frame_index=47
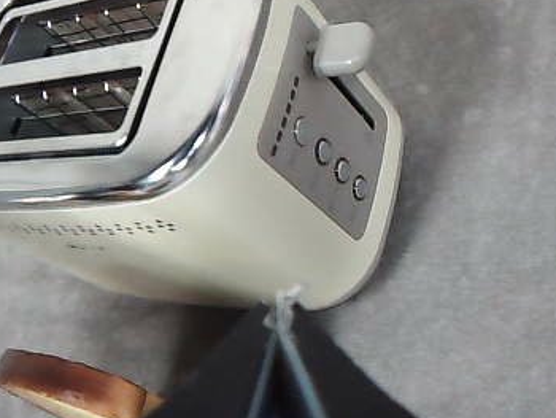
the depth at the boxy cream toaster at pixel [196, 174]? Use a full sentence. The boxy cream toaster at pixel [196, 174] is at a depth of 30.2 cm.
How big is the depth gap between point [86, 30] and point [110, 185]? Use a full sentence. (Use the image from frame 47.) How much farther point [86, 30] is than point [110, 185] from the camera: 10.9 cm.
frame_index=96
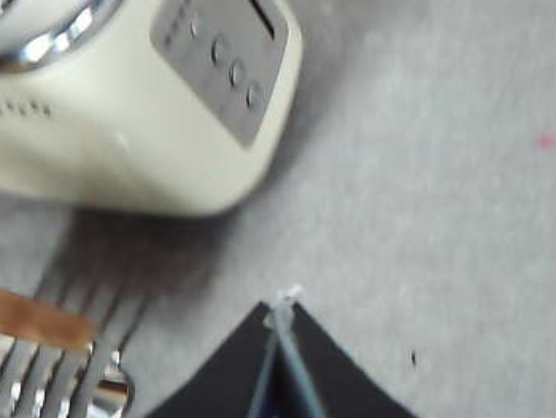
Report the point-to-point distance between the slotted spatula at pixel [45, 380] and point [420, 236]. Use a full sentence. From the slotted spatula at pixel [45, 380] to point [420, 236] it is 23.5 cm.
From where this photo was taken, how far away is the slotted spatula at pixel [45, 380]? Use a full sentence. In this image, the depth of the slotted spatula at pixel [45, 380] is roughly 43.1 cm.
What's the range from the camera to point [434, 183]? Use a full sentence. The camera is separated from point [434, 183] by 39.0 cm.
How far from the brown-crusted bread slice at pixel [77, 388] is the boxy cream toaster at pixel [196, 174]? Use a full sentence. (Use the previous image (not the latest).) Measured point to point, the boxy cream toaster at pixel [196, 174] and the brown-crusted bread slice at pixel [77, 388] are 12.6 cm apart.
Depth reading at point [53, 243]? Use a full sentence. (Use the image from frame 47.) Along the camera's viewing axis, point [53, 243] is 41.5 cm out.
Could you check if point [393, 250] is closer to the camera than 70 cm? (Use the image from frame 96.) yes
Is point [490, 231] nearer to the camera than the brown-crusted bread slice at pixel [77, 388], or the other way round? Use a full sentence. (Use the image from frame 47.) The nearer to the camera, of the brown-crusted bread slice at pixel [77, 388] and point [490, 231], is the brown-crusted bread slice at pixel [77, 388].
